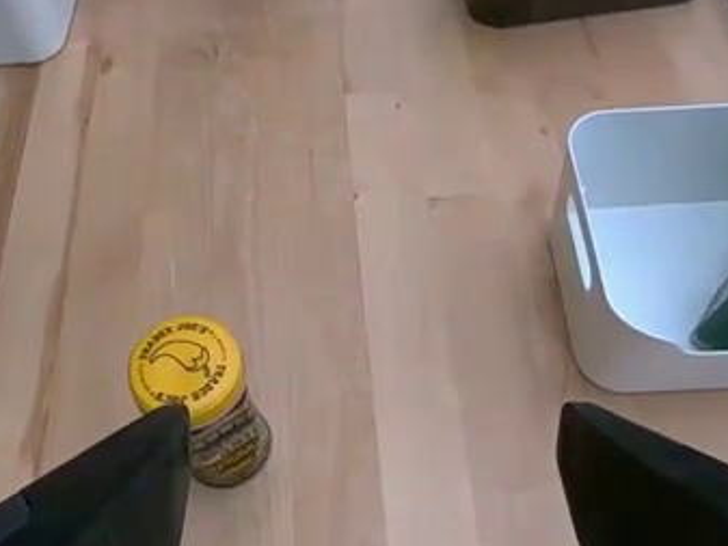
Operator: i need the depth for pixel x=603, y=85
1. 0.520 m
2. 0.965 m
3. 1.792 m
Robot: 1.
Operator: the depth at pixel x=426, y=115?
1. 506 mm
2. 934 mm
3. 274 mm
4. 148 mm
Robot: 1.
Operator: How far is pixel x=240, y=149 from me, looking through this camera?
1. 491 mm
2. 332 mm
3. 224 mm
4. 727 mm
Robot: 1.
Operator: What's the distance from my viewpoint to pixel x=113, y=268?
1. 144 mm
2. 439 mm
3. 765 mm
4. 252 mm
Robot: 2.
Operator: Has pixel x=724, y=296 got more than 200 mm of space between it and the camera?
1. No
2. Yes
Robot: 2.
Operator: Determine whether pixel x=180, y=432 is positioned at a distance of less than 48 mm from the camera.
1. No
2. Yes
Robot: 1.
